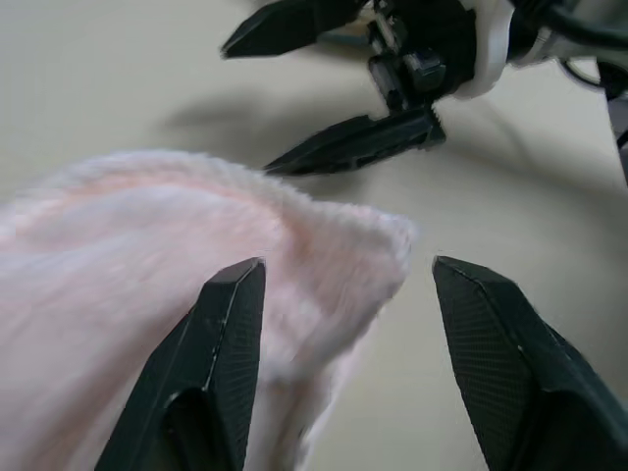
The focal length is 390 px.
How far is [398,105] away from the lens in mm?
187

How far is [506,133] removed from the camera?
0.952 ft

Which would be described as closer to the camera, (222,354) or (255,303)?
(222,354)

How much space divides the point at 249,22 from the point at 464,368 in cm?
19.4

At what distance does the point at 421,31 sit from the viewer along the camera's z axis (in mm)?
168

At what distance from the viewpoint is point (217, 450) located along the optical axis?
64 mm

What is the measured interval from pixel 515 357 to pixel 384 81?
16.1 centimetres

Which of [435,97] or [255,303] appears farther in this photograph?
[435,97]

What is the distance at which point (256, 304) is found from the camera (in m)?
0.092

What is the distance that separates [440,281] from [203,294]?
0.200 ft

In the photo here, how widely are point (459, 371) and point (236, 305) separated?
53 millimetres

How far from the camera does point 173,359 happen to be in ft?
0.207

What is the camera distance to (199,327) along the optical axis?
67 mm

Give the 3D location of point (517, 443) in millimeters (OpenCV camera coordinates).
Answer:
(34, 34, 63)

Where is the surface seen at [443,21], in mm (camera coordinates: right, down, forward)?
(56, -94, 166)

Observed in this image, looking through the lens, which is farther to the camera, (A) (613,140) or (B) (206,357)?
(A) (613,140)

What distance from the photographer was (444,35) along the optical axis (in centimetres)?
16.7
